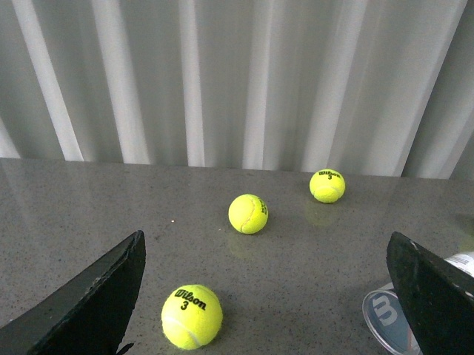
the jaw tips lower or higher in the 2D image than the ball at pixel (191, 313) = Higher.
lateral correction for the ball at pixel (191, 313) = Left by 5.6 cm.
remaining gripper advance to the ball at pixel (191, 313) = 12.0 cm.
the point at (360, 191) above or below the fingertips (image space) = Above.
